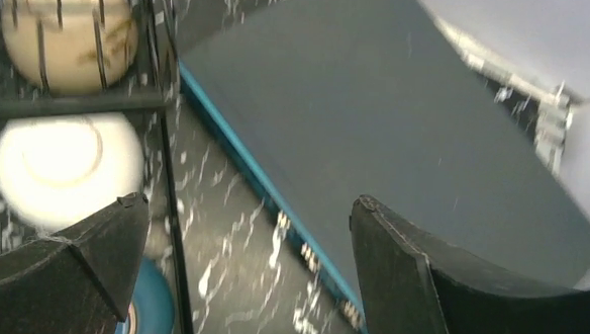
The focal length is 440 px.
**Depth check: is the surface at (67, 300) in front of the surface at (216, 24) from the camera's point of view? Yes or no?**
Yes.

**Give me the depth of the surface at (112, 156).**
The camera is separated from the surface at (112, 156) by 334 mm.

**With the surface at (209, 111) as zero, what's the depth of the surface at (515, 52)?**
Depth-wise, the surface at (515, 52) exceeds the surface at (209, 111) by 185 mm.

